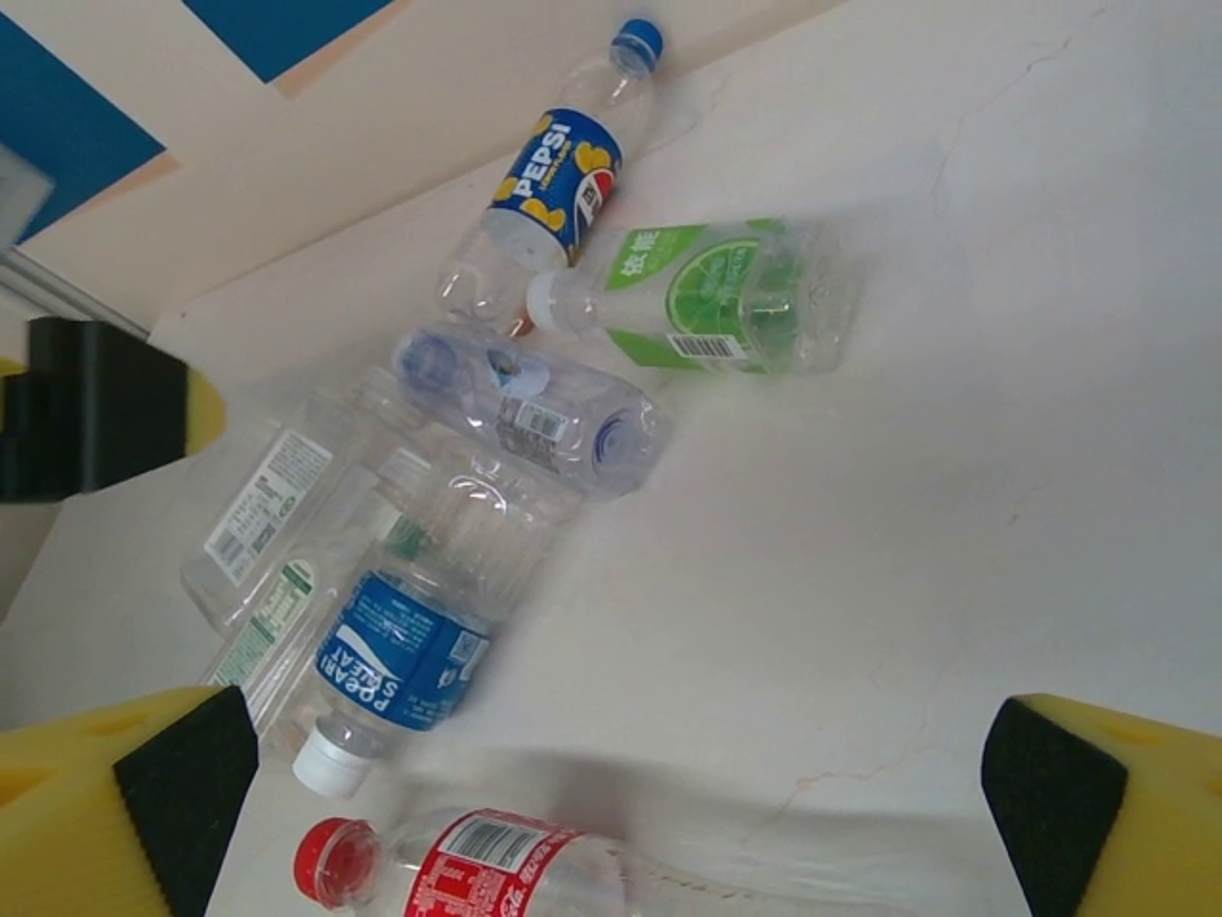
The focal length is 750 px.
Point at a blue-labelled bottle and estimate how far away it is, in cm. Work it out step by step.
Location: (541, 214)
Endpoints: (521, 149), (604, 203)
Size in the image = √((604 - 521)² + (203 - 149)²) = 99 px
Physical size ≈ 5.7 cm
Depth = focal length · physical size / size in the image = 750 · 5.7 / 99 = 43.2 cm
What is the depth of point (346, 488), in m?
0.385
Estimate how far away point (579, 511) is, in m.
0.363
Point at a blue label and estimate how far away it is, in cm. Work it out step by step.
Location: (396, 658)
Endpoints: (337, 621), (460, 694)
Size in the image = √((460 - 337)² + (694 - 621)²) = 143 px
Physical size ≈ 6.0 cm
Depth = focal length · physical size / size in the image = 750 · 6.0 / 143 = 31.5 cm
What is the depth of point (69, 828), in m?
0.067
